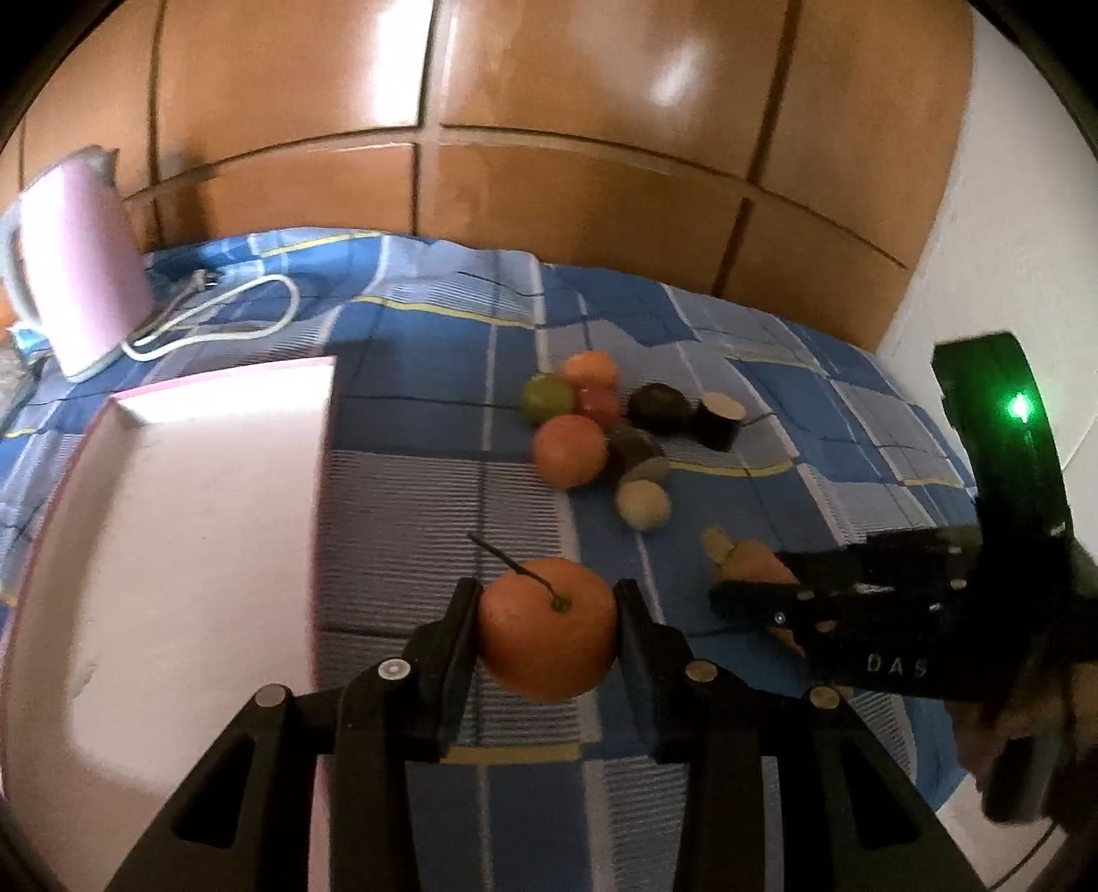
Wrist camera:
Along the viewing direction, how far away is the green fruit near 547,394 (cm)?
24.3 cm
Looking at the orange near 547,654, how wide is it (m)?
0.034 m
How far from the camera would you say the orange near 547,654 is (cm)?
9.2 cm
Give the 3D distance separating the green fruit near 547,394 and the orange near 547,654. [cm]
17.5 cm
